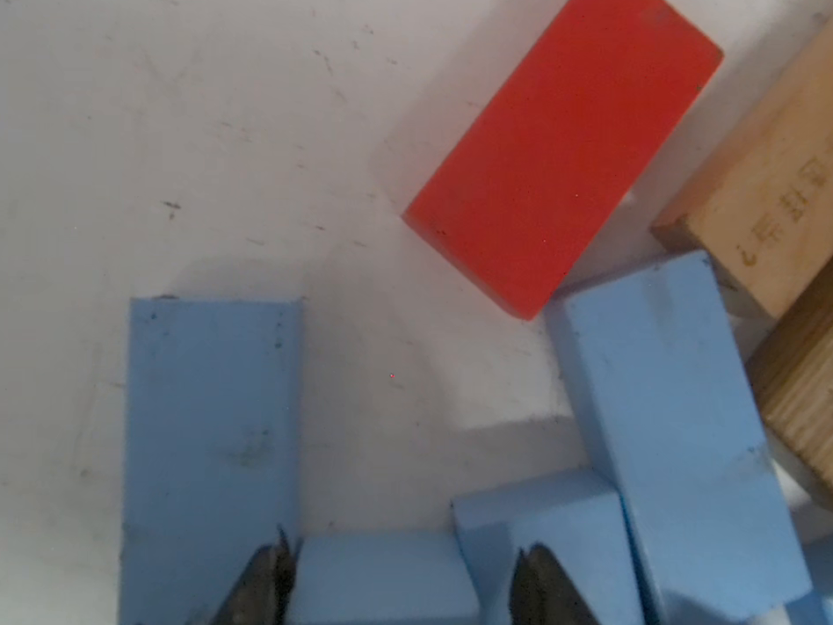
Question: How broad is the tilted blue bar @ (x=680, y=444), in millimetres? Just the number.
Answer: 31

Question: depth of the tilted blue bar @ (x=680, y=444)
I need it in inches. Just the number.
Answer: 4.3

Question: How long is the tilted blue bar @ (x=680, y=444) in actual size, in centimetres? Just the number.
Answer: 6.2

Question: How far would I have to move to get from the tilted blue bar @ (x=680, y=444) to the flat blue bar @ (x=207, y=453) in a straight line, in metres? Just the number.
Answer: 0.085

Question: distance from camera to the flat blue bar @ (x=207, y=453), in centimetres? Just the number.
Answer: 10.2

